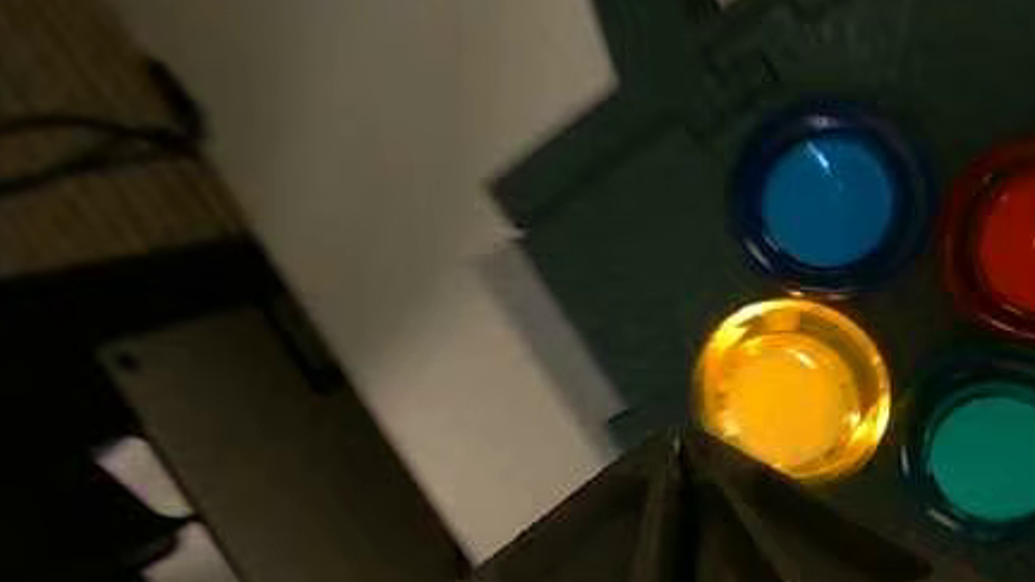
Seen from the camera, the blue button near (827,190) lies at a depth of 6 inches.
